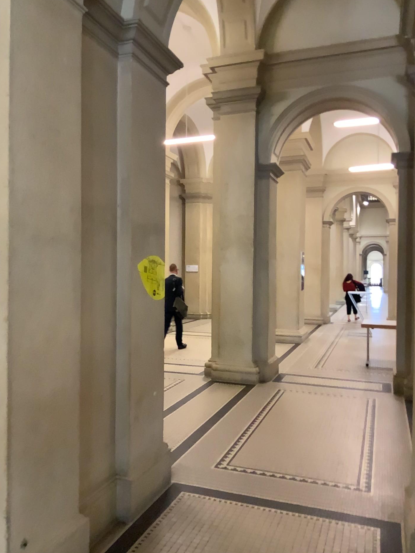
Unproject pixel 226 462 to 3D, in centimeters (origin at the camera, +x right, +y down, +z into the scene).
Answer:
(16, 157, 397)

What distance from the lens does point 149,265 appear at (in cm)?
335

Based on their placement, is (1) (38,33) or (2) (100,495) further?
(2) (100,495)

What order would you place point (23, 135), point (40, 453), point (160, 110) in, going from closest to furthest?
point (23, 135), point (40, 453), point (160, 110)

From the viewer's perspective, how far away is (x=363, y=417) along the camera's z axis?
4964 mm

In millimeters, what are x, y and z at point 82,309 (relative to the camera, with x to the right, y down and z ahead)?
(-720, 192, 2707)

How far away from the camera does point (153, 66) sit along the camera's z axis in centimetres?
330

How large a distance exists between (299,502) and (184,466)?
39.9 inches

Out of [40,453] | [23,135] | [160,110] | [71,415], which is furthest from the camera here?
[160,110]

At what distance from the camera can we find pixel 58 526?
7.78 feet

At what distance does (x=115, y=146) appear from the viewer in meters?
3.08

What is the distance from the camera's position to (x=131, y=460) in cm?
315

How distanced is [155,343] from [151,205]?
1004 mm

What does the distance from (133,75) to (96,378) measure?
200 cm

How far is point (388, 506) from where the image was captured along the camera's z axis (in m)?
3.27

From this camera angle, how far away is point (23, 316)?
212 cm

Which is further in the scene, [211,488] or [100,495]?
[211,488]

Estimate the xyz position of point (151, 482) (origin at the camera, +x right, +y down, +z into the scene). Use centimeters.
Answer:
(-40, 146, 334)

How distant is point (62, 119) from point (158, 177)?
43.3 inches

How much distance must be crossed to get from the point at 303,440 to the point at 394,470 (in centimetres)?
89

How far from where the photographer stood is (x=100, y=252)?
115 inches

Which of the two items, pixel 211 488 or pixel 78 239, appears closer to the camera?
pixel 78 239

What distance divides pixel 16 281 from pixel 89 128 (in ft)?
3.70
